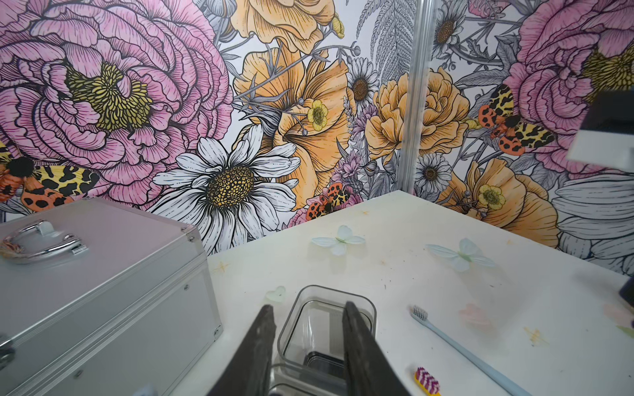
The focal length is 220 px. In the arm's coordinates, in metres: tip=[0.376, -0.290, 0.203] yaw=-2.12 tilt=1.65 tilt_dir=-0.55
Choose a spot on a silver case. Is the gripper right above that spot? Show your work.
Silver case: pixel (111, 318)
Where the gripper would land: below the picture
Gap right in the picture ≈ -0.170 m
Gap up in the picture ≈ 0.066 m
Picture right, in the arm's axes = (cos(yaw), sin(yaw)) = (cos(-2.12), sin(-2.12)) = (-0.522, -0.853)
Picture up, in the arm's axes = (-sin(yaw), cos(yaw)) = (0.853, -0.522)
Move = gap right · picture right + gap up · picture up = -0.170 · (-0.522, -0.853) + 0.066 · (0.853, -0.522) = (0.145, 0.111) m
Target = tip + move = (0.376, -0.290) + (0.145, 0.111) = (0.521, -0.179) m
Length of the move = √(0.145² + 0.111²) = 0.183 m
Lined up (within 0.02 m)? 0.183 ≥ 0.02, so no
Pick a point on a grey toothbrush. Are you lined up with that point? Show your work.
Grey toothbrush: pixel (419, 314)
Where the gripper would land: below the picture
Gap right in the picture ≈ 0.151 m
Gap up in the picture ≈ 0.164 m
Picture right, in the arm's axes = (cos(yaw), sin(yaw)) = (cos(-2.12), sin(-2.12)) = (-0.522, -0.853)
Picture up, in the arm's axes = (-sin(yaw), cos(yaw)) = (0.853, -0.522)
Move = gap right · picture right + gap up · picture up = 0.151 · (-0.522, -0.853) + 0.164 · (0.853, -0.522) = (0.061, -0.214) m
Target = tip + move = (0.376, -0.290) + (0.061, -0.214) = (0.437, -0.504) m
Length of the move = √(0.061² + (-0.214)²) = 0.223 m
Lined up (within 0.02 m)? 0.223 ≥ 0.02, so no
